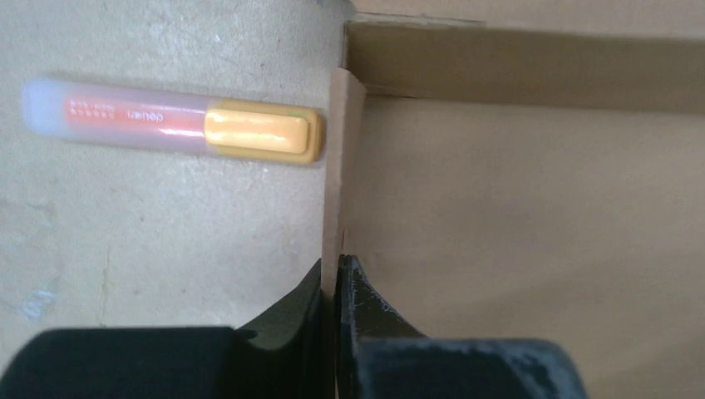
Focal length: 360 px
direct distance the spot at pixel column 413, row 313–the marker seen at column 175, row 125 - 5 in
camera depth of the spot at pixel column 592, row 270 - 7 in
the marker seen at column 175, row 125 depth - 6 in
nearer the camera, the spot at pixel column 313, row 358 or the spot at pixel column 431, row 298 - the spot at pixel column 313, row 358
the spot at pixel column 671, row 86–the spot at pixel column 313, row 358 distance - 7 in
